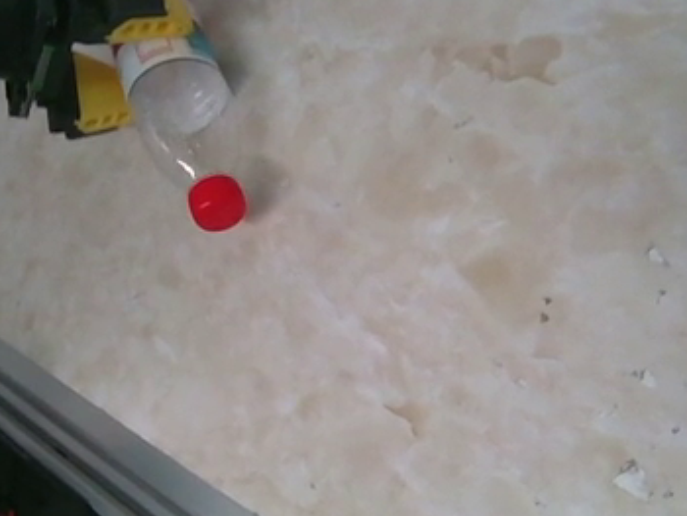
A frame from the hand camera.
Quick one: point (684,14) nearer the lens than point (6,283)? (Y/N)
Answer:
Y
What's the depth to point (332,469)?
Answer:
392 mm
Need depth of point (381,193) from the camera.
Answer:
428 mm
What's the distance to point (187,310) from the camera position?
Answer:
483 mm
